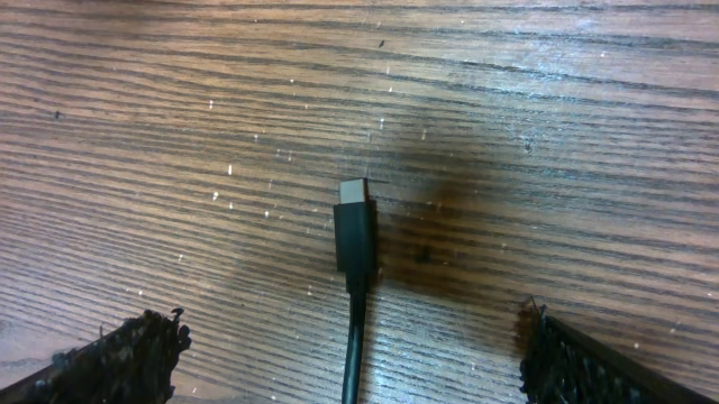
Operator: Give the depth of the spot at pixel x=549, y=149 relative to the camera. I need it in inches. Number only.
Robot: 3.9
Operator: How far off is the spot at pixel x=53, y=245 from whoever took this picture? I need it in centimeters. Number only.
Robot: 14.8
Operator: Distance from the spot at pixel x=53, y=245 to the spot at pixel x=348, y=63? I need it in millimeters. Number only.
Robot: 141
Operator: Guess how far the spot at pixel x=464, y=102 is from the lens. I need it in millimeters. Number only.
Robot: 103
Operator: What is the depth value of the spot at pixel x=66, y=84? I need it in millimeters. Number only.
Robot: 139
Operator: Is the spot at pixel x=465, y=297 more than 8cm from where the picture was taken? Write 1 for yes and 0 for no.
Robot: 1
